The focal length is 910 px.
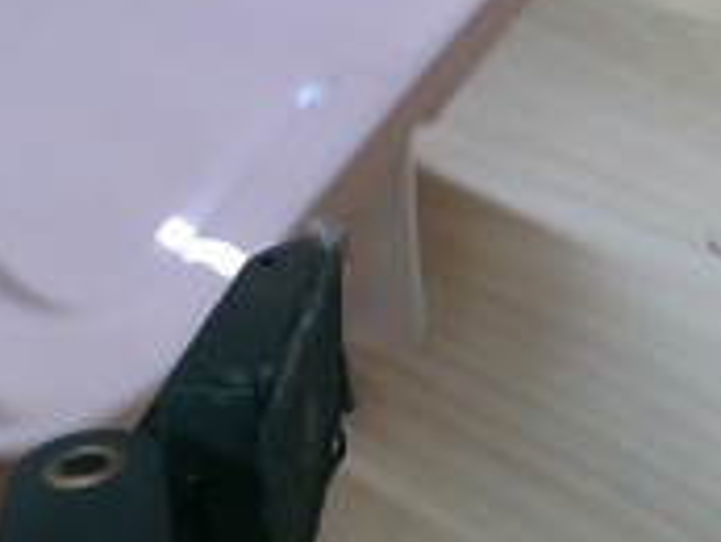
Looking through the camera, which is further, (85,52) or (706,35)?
(706,35)

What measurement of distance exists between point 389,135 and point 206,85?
0.164 feet

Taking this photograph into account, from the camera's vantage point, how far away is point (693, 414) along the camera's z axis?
211mm

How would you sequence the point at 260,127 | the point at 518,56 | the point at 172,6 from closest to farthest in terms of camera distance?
the point at 260,127
the point at 172,6
the point at 518,56

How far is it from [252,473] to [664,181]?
194 mm

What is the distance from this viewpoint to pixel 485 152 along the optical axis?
25.5 centimetres

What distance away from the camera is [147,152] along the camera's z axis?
0.187m

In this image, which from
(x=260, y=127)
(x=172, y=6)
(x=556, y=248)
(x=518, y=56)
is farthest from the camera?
(x=518, y=56)

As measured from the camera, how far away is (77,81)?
0.200 metres

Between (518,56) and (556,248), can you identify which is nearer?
(556,248)

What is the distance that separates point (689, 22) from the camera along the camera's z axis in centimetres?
26.0

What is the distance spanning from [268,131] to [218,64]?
0.023 meters

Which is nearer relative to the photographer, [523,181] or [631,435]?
[631,435]

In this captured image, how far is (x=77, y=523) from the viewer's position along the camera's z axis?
6.4cm

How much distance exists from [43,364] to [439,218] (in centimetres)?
11.8

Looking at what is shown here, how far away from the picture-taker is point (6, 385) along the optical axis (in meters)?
0.163

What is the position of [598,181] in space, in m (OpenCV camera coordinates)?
(0.066, -0.025, 0.243)

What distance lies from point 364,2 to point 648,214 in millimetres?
97

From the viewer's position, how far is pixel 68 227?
182mm

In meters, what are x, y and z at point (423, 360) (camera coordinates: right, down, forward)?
(0.017, 0.023, 0.233)

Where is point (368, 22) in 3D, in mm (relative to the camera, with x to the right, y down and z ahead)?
(2, -52, 191)

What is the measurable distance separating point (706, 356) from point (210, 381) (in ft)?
0.570

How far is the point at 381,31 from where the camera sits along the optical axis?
18.9 cm
